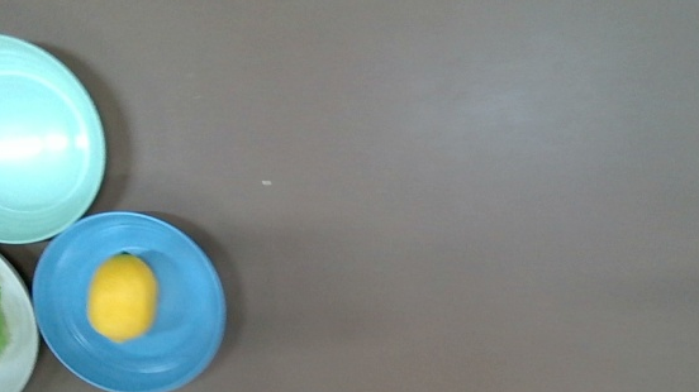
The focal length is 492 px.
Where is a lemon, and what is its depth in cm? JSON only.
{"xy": [123, 296], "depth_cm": 46.4}
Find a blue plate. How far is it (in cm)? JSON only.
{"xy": [185, 320], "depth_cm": 52.1}
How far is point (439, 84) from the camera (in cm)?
48.0
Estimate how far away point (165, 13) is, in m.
0.465
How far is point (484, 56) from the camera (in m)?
0.474
